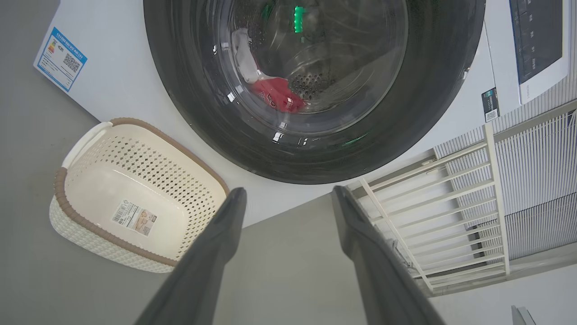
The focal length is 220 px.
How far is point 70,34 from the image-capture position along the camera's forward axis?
1.157ft

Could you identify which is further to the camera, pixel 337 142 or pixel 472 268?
pixel 472 268

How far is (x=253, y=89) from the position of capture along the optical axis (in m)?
0.460

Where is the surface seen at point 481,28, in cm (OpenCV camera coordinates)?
(25.1, -19.2, 27.5)

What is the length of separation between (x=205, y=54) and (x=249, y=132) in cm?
14.6

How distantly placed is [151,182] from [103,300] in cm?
25.4

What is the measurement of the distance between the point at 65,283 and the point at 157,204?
0.726ft

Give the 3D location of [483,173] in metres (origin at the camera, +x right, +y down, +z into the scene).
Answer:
(1.246, -0.006, 1.390)

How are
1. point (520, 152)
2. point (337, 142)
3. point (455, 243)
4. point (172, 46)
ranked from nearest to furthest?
point (172, 46)
point (337, 142)
point (520, 152)
point (455, 243)

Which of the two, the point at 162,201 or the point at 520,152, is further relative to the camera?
the point at 520,152

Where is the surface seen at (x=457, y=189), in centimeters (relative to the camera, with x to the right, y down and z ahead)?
(115.2, 10.6, 149.7)

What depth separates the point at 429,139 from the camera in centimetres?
42.3

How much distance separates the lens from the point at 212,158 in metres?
0.505

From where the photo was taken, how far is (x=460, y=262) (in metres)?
1.901

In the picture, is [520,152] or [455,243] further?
[455,243]

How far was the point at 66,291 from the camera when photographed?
334 millimetres

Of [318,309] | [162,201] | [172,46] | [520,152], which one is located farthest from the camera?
[520,152]

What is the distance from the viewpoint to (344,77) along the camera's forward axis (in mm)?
415

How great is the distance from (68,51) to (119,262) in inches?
15.60

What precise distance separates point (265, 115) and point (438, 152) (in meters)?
1.344

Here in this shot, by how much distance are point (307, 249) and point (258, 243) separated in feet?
1.066

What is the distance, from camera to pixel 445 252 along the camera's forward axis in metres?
1.861

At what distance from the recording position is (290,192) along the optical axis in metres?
0.552
